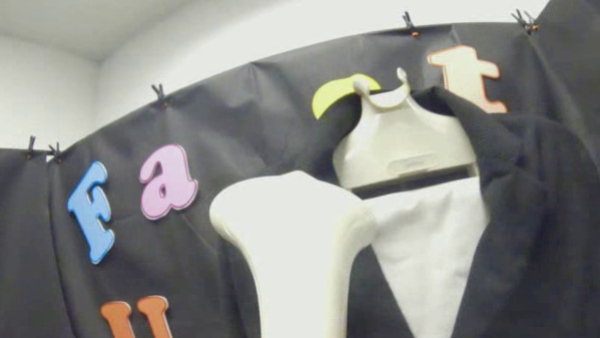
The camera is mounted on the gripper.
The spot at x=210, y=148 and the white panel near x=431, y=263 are 0.711 m apart.
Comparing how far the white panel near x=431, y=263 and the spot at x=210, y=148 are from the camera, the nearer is the white panel near x=431, y=263.
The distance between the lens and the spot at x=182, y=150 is 0.870 m.
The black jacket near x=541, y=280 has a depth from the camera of 0.202 m.
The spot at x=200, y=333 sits 0.717 m from the camera.
